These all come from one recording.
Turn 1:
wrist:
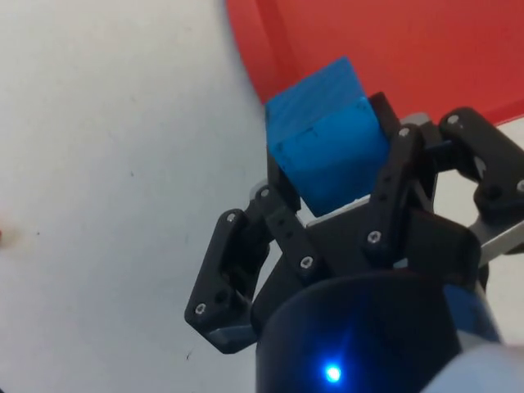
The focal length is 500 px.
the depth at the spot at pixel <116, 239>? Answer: Its depth is about 485mm.
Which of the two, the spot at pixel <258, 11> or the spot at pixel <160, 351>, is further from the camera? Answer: That's the spot at pixel <160, 351>.
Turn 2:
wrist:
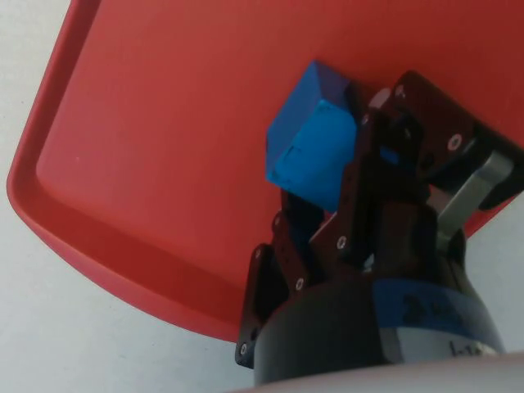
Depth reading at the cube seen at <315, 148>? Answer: The camera is 231mm from the cube seen at <315, 148>.
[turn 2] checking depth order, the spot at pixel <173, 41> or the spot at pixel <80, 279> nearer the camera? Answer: The spot at pixel <173, 41> is in front.
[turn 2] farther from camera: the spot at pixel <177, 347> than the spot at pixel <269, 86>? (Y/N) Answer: Y
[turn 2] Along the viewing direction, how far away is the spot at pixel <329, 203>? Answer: It's about 245mm away.
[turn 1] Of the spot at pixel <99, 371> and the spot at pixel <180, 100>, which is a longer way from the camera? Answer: I think the spot at pixel <99, 371>.
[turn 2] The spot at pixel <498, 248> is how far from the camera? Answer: Approximately 335mm.
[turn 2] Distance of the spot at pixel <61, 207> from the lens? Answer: 327mm from the camera.
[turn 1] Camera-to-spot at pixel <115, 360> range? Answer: Roughly 587mm.
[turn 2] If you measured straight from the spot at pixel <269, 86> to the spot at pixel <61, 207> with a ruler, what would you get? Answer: Straight line: 161mm.
